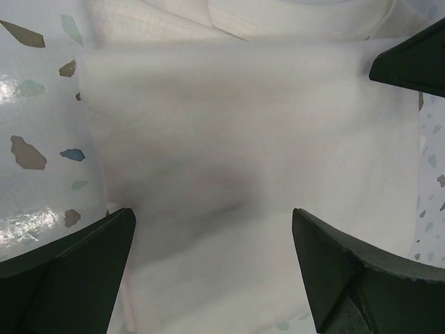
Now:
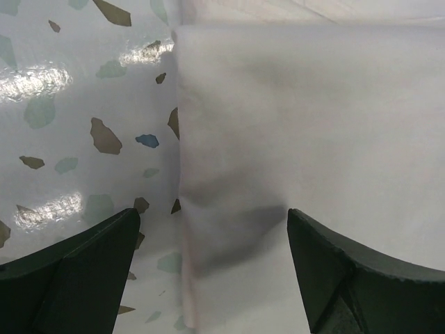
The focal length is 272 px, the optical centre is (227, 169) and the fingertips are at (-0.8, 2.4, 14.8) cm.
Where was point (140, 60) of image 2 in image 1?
[57, 79]
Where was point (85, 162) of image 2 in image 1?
[8, 179]
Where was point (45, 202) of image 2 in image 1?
out of view
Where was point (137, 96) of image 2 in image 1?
[57, 113]
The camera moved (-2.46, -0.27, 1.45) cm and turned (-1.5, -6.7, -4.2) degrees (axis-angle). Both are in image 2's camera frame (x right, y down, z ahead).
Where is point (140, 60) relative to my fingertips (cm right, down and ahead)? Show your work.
Same point in image 1: (57, 79)
Lens distortion: small
Without the rotation = (57, 79) rotated by (1.5, 6.7, 4.2) degrees = (104, 66)
Parallax in x = 104 - 140 = -36 px
Pixels from centre = 104 - 227 = -123 px
Depth = (focal length × move right - pixels from centre × move ahead) / parallax = (272 × (-2.46) - (-123) × 1.45) / (-36) = (-669.12 - (-178.35)) / (-36) = -490.77 / (-36) = 13.6 cm
Right of the camera = (x - centre x) × depth / focal length = (140 - 227) × 13.6 / 272 = -4.4 cm
Down from the camera = (y - centre y) × depth / focal length = (60 - 169) × 13.6 / 272 = -5.4 cm
From the fingertips = (right, down, depth) - fingertips = (-4.4, -5.4, 13.6) - (-0.8, 2.4, 14.8) = (-3.6, -7.8, -1.2) cm
Is that point where the fingertips would close? no
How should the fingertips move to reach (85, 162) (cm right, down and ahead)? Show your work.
Same point in image 1: (8, 179)
Lens distortion: small
Without the rotation = (8, 179) rotated by (1.5, 6.7, 4.2) degrees = (56, 158)
Parallax in x = 56 - 85 = -29 px
Pixels from centre = 56 - 227 = -171 px
Depth = (focal length × move right - pixels from centre × move ahead) / parallax = (272 × (-2.46) - (-171) × 1.45) / (-29) = (-669.12 - (-247.95)) / (-29) = -421.17 / (-29) = 14.5 cm
Right of the camera = (x - centre x) × depth / focal length = (85 - 227) × 14.5 / 272 = -7.6 cm
Down from the camera = (y - centre y) × depth / focal length = (162 - 169) × 14.5 / 272 = -0.4 cm
From the fingertips = (right, down, depth) - fingertips = (-7.6, -0.4, 14.5) - (-0.8, 2.4, 14.8) = (-6.8, -2.8, -0.3) cm
Is that point where the fingertips would close? no
